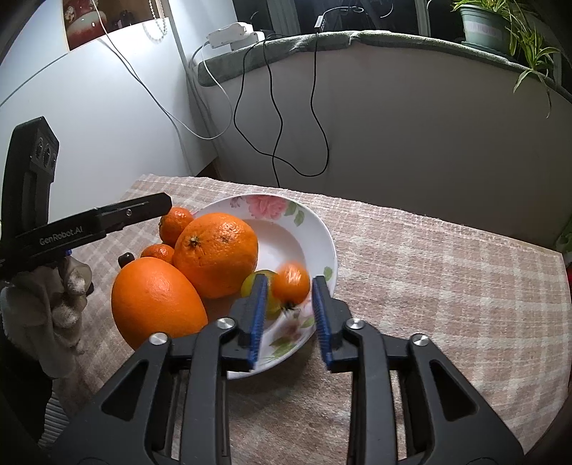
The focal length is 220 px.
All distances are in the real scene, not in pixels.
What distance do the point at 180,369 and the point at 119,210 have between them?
0.113m

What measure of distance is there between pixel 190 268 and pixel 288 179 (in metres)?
0.519

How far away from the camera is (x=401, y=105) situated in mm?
348

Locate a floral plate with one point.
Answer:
[321,235]

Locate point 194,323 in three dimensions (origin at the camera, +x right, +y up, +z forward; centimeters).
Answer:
(-5.4, -5.7, 11.2)

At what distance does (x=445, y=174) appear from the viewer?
402 millimetres

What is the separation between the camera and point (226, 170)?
721 mm

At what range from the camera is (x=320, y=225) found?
182 mm

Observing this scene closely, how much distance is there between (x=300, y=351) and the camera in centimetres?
14.4

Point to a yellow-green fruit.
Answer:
[250, 286]

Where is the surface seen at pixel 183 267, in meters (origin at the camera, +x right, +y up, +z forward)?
(-0.077, -0.031, 0.148)

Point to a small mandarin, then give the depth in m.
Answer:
[291, 282], 0.117 m

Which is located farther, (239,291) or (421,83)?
(421,83)

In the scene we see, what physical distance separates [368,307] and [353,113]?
1.317 ft

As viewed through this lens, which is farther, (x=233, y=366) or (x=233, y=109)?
(x=233, y=109)

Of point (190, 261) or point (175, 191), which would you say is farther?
point (175, 191)

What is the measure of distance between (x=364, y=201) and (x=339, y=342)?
0.547 m

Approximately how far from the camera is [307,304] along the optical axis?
0.143m

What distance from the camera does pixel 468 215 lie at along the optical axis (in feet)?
1.431

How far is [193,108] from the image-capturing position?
0.550 meters
